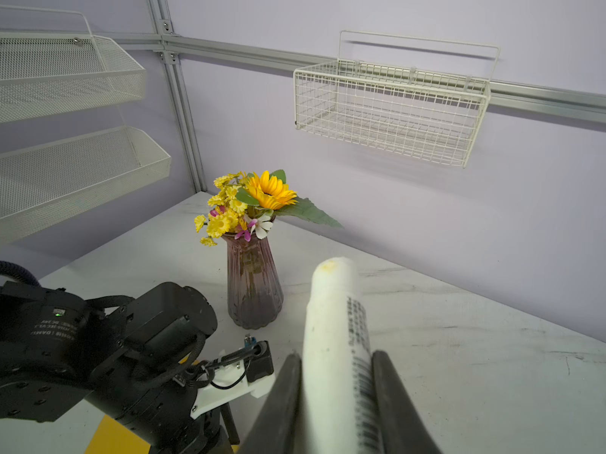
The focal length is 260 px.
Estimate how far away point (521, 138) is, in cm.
43.4
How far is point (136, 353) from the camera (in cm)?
22.6
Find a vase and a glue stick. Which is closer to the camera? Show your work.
Vase: pixel (255, 286), depth ≈ 43.6 cm
Glue stick: pixel (336, 334), depth ≈ 8.6 cm
Depths: 8.6 < 43.6
Closer: glue stick
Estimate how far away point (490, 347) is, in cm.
48.1
